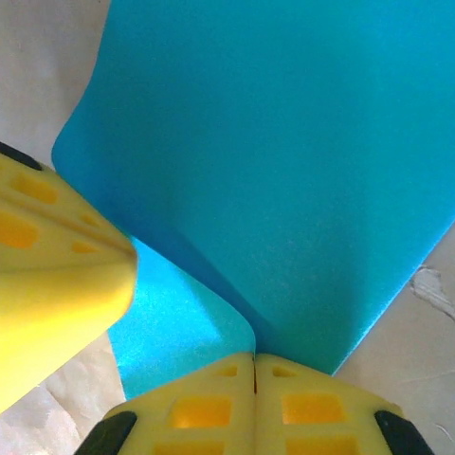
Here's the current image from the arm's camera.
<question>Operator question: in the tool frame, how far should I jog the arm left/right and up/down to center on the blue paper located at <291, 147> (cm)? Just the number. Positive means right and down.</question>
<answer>0.8, -5.4</answer>
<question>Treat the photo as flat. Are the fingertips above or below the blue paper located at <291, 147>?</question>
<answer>below</answer>
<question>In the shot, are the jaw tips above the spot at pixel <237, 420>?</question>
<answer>yes</answer>
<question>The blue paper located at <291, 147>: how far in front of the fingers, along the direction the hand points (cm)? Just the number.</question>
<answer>1.0</answer>
